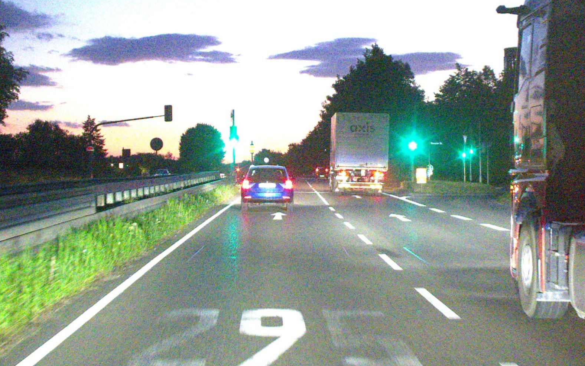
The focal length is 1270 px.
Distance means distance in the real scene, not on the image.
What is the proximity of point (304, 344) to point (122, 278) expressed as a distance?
20.0 ft

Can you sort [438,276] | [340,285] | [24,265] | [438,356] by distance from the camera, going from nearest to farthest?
1. [438,356]
2. [24,265]
3. [340,285]
4. [438,276]

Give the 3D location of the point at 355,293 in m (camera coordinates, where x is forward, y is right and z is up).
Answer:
(15.24, 0.76, -1.31)

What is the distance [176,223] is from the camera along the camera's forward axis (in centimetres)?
2681

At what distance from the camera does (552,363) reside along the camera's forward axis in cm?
998

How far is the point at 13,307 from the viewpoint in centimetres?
1049

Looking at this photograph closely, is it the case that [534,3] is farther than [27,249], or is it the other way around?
[27,249]

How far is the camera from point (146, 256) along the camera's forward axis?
20.2 metres

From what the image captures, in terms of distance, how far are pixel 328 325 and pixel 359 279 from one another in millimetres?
4802

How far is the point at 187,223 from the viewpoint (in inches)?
1117

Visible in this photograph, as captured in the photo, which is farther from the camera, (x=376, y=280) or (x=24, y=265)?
(x=376, y=280)

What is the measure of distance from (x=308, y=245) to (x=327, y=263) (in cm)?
439

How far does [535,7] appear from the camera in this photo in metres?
12.8

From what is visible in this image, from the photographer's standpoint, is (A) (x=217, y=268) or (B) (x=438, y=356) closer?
(B) (x=438, y=356)

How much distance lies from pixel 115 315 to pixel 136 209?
11.3m

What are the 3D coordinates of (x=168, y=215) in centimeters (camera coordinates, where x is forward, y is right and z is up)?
(2796, -273, -70)

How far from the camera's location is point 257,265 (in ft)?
63.1

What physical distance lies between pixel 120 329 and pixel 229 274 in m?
6.11

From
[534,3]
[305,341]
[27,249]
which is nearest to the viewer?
[305,341]

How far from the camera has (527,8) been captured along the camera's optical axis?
41.9 ft

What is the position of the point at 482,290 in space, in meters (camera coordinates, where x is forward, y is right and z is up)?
(15.78, 2.35, -1.32)

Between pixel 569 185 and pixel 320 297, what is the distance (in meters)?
4.39

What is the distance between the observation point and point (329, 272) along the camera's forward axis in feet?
59.5
